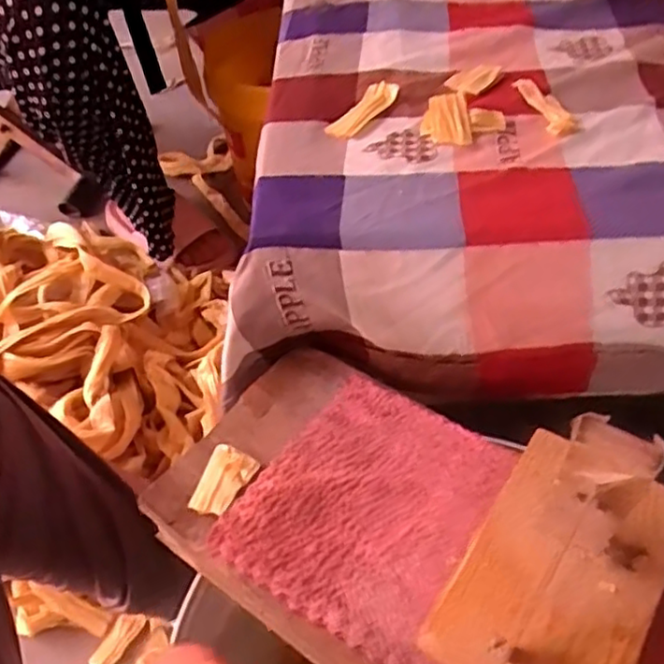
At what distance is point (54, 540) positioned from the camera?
18.80 inches

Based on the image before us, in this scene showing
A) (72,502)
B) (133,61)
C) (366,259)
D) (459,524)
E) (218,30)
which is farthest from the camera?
(133,61)

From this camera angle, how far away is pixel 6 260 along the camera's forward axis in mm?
883

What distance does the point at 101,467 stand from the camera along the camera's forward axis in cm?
51.2

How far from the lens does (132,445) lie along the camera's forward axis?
734 millimetres

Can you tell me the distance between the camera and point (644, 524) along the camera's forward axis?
35.5 cm

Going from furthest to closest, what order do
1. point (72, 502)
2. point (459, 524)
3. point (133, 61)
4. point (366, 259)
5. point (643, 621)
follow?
point (133, 61)
point (72, 502)
point (366, 259)
point (459, 524)
point (643, 621)

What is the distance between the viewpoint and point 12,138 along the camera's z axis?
1189 mm

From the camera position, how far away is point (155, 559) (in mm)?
521

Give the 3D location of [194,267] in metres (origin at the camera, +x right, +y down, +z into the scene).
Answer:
(-0.207, -0.098, 1.013)

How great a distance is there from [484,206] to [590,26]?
29.8 cm

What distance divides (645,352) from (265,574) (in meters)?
0.283

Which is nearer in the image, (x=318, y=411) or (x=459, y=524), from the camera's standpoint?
(x=459, y=524)

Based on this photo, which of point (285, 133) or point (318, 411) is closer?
point (318, 411)

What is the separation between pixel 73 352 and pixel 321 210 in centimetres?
40.3

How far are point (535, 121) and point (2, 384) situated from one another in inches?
16.58

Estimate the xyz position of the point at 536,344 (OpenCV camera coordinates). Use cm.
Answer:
(13.6, 0.8, 44.8)

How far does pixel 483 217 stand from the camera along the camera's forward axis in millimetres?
429

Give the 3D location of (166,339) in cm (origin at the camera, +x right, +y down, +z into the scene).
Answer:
(-20.7, 1.0, 84.6)

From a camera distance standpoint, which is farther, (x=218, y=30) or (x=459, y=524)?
(x=218, y=30)

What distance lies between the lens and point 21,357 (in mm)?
706

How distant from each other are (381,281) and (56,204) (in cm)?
99.1

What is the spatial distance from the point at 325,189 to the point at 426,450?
0.187 meters
